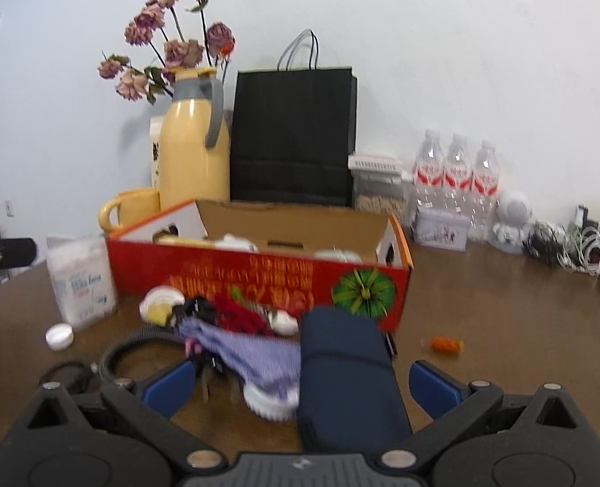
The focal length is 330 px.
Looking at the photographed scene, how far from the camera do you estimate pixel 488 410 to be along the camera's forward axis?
66 millimetres

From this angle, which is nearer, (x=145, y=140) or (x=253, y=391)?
(x=253, y=391)

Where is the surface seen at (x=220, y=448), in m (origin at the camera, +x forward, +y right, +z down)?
(0.169, -0.049, 0.123)

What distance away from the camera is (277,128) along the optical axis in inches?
25.47

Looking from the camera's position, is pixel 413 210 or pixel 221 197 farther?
pixel 413 210

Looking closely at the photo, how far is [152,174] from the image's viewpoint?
672mm

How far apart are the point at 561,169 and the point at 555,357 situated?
1.833ft

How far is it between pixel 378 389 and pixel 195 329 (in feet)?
0.43

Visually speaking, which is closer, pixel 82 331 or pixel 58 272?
pixel 58 272

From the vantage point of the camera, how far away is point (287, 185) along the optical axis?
0.67 metres

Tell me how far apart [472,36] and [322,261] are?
67.2 cm

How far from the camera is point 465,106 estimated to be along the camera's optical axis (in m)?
0.62

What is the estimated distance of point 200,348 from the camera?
0.23 metres

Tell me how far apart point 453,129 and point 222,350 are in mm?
670

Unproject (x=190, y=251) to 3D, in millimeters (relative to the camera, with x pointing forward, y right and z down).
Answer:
(311, -107, 6)

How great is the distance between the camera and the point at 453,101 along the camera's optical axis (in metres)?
0.63

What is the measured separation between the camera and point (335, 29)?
64.8 cm
